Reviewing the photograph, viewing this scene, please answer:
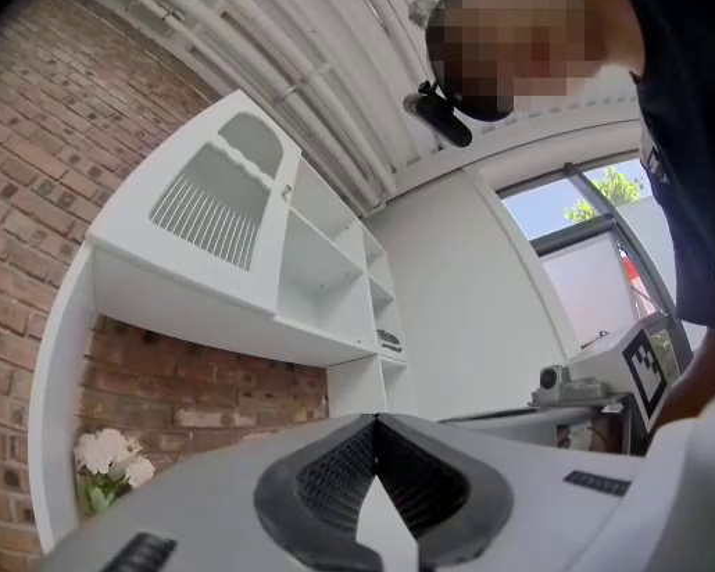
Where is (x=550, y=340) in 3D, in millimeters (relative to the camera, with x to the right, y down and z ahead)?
(997, 265, 804)

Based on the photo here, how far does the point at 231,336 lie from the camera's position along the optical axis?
0.425 meters

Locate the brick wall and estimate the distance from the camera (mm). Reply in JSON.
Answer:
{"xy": [195, 396], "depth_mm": 424}

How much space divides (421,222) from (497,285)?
799 mm

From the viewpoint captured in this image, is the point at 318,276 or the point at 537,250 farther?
the point at 537,250

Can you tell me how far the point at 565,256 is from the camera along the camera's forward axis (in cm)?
114.2

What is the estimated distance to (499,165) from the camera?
148.3 centimetres

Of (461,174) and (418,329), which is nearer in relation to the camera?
(418,329)

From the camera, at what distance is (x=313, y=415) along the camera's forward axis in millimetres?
716

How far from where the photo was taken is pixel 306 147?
4.254 feet

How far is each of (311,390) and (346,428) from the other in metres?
0.788

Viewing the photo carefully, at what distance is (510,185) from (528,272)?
117.4cm

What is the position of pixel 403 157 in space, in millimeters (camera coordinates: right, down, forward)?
(412, -1227, 1812)

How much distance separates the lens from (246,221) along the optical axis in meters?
0.402

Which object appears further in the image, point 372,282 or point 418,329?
point 418,329

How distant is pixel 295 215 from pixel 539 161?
221.7cm

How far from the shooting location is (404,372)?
856mm

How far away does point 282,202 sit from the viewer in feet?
1.665
